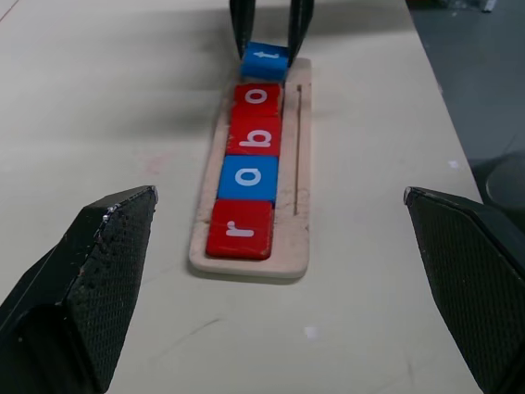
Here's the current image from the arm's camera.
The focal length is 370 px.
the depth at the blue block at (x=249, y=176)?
203 millimeters.
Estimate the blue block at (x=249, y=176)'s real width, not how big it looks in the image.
31 millimeters.
